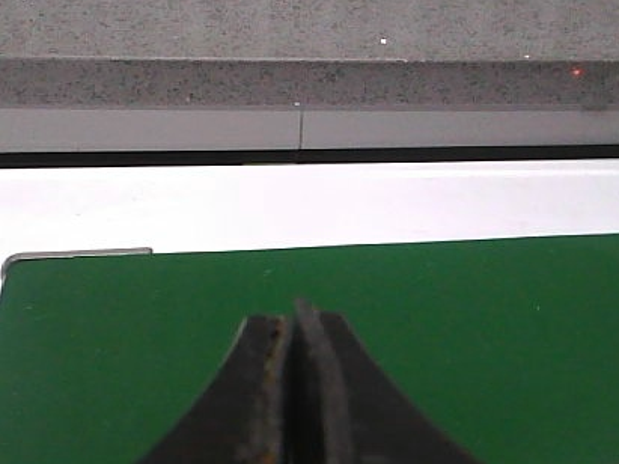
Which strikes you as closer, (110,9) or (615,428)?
(615,428)

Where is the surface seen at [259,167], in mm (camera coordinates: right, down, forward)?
(-41, -53, 603)

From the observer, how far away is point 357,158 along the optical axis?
2.030ft

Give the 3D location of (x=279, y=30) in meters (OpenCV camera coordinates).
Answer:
(-0.024, -0.162, 0.585)

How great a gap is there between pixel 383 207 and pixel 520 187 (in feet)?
0.386

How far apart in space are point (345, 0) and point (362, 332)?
372 millimetres

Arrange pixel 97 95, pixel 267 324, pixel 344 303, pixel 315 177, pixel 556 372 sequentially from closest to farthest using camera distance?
pixel 267 324
pixel 556 372
pixel 344 303
pixel 97 95
pixel 315 177

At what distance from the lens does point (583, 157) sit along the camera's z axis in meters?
0.641

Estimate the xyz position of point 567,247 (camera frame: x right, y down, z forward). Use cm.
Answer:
(14.8, 0.9, 43.2)

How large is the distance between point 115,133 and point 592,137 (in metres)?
0.399

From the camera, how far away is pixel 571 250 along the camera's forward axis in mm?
431

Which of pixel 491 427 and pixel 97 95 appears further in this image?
pixel 97 95

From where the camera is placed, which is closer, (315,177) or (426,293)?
(426,293)

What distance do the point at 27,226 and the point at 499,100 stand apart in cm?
37.3

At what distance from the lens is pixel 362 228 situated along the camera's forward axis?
0.549 m

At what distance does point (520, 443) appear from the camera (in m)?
0.325

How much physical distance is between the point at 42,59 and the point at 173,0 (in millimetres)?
142

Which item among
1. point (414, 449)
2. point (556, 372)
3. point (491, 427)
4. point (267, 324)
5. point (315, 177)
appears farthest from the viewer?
point (315, 177)

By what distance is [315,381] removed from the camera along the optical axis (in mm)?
103

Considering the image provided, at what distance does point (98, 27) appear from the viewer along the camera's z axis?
22.42 inches

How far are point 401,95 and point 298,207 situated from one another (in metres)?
0.120

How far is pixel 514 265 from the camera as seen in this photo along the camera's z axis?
1.370ft

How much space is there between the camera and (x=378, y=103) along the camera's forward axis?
0.581 meters
